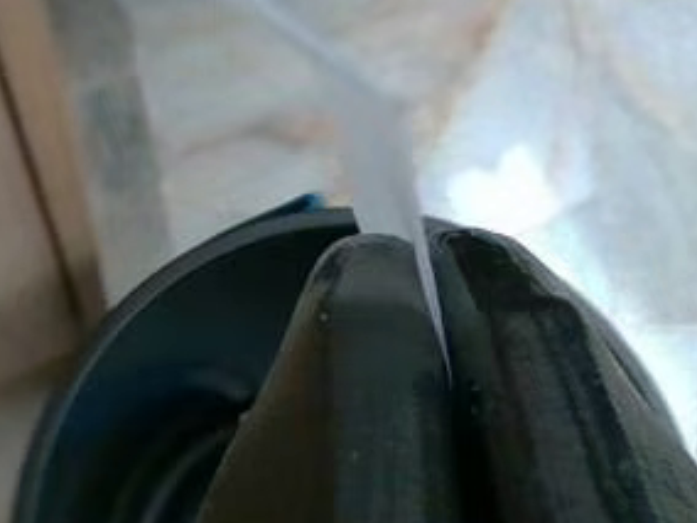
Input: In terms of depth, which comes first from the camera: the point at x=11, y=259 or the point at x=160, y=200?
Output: point at x=11, y=259
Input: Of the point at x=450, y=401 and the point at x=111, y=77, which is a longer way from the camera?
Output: point at x=111, y=77
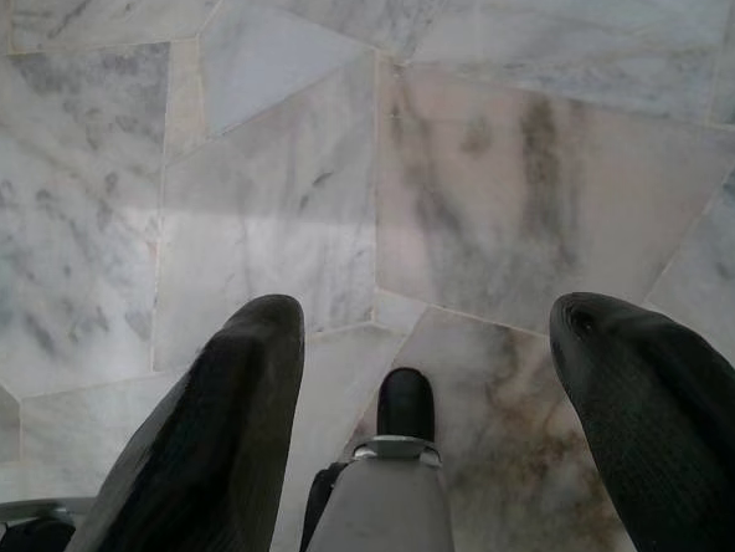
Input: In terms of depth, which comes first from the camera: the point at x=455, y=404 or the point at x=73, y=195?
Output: point at x=455, y=404
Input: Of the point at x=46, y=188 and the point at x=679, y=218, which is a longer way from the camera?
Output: point at x=46, y=188
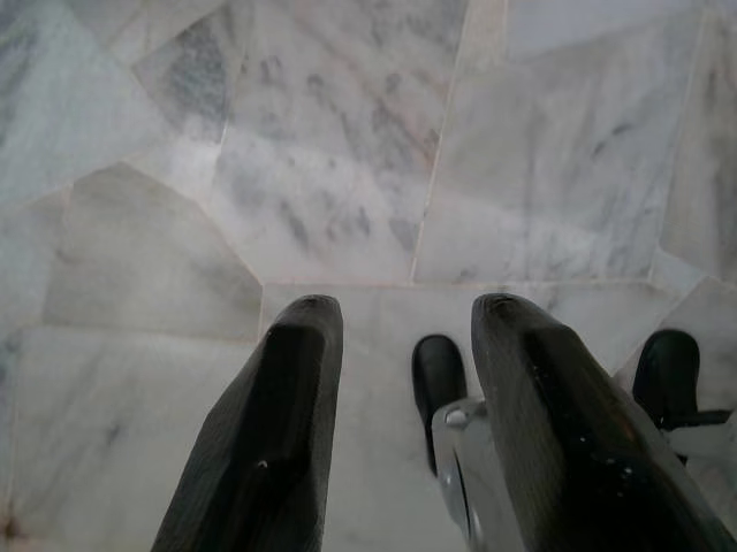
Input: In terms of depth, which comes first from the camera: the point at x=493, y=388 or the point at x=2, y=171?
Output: point at x=493, y=388
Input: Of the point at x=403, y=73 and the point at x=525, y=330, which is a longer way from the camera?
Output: point at x=403, y=73
